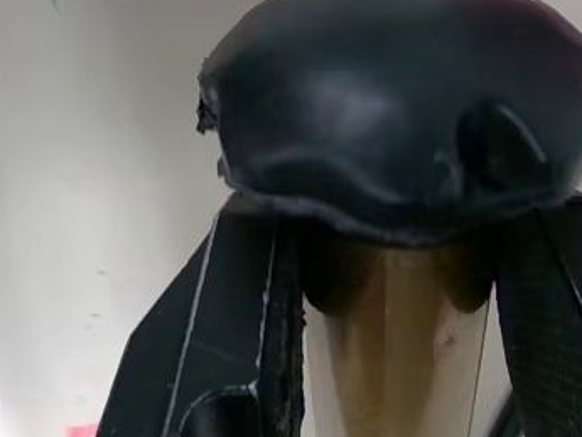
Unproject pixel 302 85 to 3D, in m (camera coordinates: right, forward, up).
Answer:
(0.001, 0.063, 0.013)

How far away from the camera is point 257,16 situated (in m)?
0.072

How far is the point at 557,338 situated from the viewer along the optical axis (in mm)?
67

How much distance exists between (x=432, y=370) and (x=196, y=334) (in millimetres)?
40

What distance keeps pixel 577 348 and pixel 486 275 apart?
0.077 ft

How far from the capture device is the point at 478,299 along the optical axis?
88 millimetres

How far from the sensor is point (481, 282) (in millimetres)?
86

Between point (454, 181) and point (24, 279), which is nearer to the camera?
point (454, 181)

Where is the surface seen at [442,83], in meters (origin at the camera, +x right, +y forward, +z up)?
(0.015, 0.061, 0.013)

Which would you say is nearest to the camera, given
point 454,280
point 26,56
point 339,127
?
point 339,127

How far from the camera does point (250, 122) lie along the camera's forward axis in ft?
0.217

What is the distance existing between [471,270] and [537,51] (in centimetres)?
2.9

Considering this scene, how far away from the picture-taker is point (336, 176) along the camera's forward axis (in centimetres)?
6.1

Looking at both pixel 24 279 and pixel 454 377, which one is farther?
pixel 24 279

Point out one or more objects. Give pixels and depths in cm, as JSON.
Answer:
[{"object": "hand pump", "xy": [397, 255], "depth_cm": 7.6}]

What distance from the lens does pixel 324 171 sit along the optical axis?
0.202 ft

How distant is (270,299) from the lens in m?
0.066
